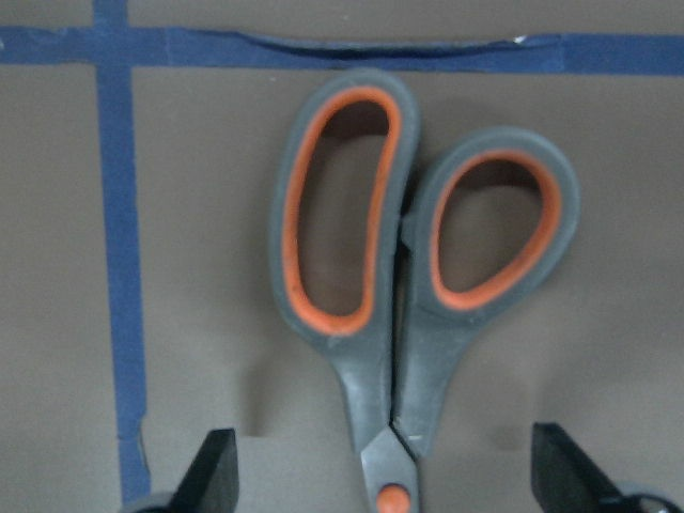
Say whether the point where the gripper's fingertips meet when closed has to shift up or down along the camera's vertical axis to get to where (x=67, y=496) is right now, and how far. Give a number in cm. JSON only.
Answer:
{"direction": "down", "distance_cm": 1.9}

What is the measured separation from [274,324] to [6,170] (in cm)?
8.8

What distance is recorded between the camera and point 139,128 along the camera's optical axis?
5.36 inches

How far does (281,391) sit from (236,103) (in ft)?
0.276

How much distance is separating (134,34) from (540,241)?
0.395 feet

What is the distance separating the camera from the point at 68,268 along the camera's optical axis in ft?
0.476

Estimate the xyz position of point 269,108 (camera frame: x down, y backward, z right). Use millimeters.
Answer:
(-40, -133, -20)

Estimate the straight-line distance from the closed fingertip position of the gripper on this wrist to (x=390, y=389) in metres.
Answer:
0.028

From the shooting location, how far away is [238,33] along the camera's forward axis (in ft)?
0.427

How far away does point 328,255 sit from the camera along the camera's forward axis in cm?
14.0

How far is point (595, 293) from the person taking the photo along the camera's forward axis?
13.9 cm

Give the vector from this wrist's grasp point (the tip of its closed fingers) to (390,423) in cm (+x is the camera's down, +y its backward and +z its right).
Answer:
(-1.0, 1.7, 0.1)

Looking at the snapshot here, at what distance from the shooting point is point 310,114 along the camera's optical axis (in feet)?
0.420

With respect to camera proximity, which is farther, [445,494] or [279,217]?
[445,494]

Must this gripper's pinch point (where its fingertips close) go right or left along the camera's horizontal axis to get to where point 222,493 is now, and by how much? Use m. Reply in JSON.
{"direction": "left", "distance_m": 0.044}

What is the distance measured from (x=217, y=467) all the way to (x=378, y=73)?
0.108m

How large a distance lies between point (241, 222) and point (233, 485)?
7.5 centimetres

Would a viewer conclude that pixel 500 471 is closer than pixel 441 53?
No

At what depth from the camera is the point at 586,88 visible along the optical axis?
0.129 m

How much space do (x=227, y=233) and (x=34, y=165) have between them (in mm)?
58

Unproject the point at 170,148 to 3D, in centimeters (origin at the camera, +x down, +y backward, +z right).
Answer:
(-3.1, -13.7, -4.8)

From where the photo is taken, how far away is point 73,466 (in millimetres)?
158

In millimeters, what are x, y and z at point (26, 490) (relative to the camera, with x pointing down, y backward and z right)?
(75, -160, -103)

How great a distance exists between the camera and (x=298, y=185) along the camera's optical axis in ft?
0.427
